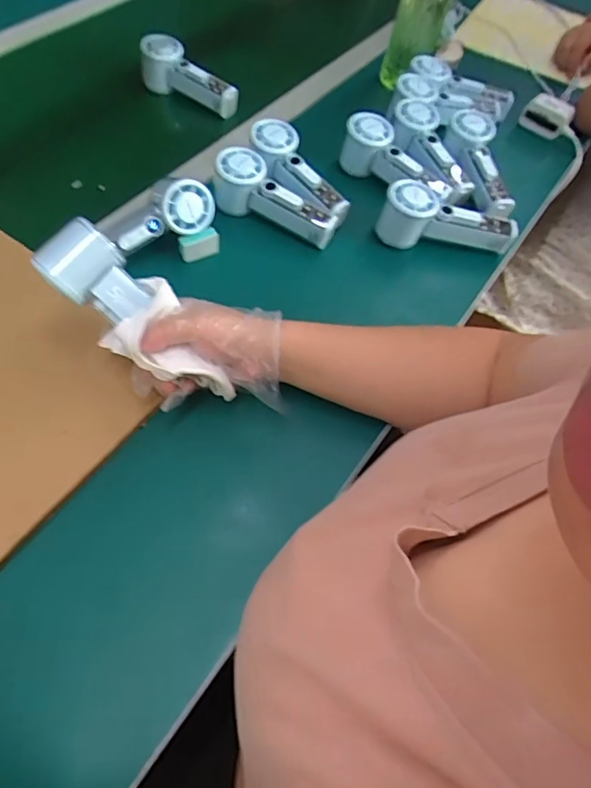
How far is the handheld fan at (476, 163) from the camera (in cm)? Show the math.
Endpoints: (465, 108), (491, 217)
Real size ≈ 14.4 cm
Size in the image = √((491 - 465)² + (217 - 108)²) = 112 px
Focal length ≈ 520 px
Depth = focal length · real size / size in the image = 520 · 14.4 / 112 = 66.9 cm
